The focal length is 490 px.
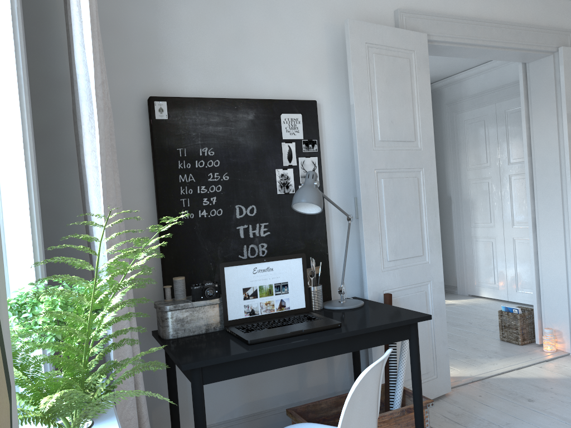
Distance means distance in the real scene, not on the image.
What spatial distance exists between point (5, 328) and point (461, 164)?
20.8ft

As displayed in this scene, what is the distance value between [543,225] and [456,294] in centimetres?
271

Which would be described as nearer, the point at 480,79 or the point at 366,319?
the point at 366,319

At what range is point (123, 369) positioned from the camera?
169 cm

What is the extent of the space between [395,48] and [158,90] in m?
1.46

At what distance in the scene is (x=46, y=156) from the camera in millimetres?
2320

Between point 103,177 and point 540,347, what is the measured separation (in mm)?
3843

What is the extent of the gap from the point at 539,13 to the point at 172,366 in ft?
11.8

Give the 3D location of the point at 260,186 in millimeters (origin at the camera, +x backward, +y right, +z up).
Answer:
(-2706, -136, 201)

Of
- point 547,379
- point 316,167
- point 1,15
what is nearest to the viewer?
point 1,15

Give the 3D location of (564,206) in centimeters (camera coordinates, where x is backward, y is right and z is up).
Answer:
(-380, 215, 13)

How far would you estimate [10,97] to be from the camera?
4.83 feet

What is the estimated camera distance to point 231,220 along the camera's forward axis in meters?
2.63

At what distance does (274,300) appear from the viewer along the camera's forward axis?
238cm

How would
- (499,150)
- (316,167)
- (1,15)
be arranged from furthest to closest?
(499,150)
(316,167)
(1,15)

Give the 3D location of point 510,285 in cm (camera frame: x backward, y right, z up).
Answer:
(-574, 261, -72)

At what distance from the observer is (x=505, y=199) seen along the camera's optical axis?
5.71 meters

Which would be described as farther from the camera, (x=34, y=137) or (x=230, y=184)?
(x=230, y=184)

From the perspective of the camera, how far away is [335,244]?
2964mm

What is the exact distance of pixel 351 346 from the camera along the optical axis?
2161 mm

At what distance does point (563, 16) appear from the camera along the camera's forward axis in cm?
382

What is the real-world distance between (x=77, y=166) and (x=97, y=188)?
0.76m

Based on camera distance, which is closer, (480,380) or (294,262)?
(294,262)
